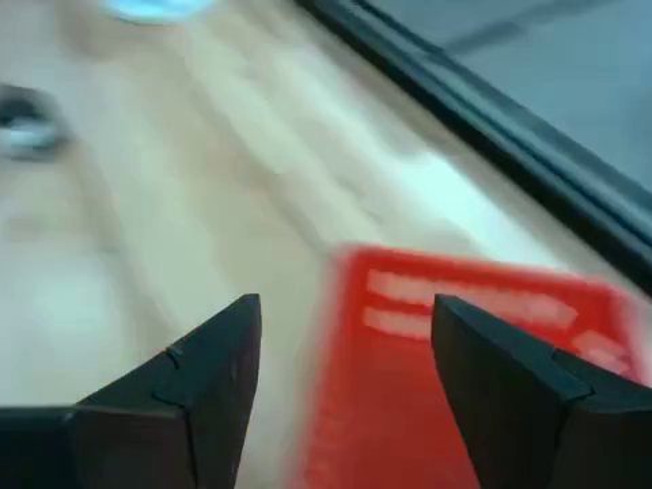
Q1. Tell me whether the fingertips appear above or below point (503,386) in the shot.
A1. above

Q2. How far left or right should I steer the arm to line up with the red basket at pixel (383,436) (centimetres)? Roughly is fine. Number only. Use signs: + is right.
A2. +2

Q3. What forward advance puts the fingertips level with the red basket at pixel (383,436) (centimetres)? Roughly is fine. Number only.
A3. 5

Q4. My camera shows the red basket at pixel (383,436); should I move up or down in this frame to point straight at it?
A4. down

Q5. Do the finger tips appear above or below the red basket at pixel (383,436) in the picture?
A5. above

